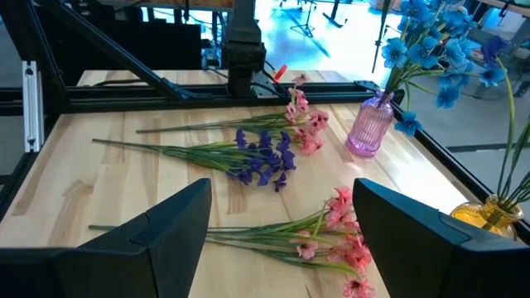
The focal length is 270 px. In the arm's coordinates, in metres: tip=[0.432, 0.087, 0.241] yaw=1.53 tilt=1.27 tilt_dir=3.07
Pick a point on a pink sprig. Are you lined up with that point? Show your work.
Pink sprig: pixel (339, 228)
Spot straight below the gripper: below the image
Error right in the image ≈ 0.110 m
Error up in the image ≈ 0.142 m
Image right, in the arm's axes = (cos(yaw), sin(yaw)) = (cos(1.53), sin(1.53)) = (0.041, 0.999)
Image up, in the arm's axes = (-sin(yaw), cos(yaw)) = (-0.999, 0.041)
Move = error right * image right + error up * image up = 0.110 * (0.041, 0.999) + 0.142 * (-0.999, 0.041) = (-0.137, 0.116) m
New position = tip + move = (0.432, 0.087) + (-0.137, 0.116) = (0.295, 0.203) m
Length of the move = sqrt((-0.137)^2 + 0.116^2) = 0.180 m
Lined up (within 0.02 m)? 0.180 >= 0.02, so no
